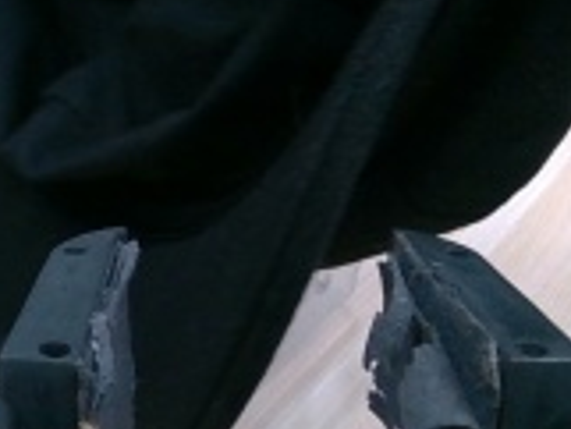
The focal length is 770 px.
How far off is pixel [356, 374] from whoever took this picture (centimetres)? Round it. 31 centimetres
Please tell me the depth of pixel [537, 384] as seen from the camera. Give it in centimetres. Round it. 8 centimetres
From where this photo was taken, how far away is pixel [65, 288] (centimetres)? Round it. 9 centimetres
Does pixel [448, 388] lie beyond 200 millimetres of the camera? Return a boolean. false
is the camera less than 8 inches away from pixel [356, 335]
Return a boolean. false
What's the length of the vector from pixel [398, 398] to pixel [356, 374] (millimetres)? 213 millimetres
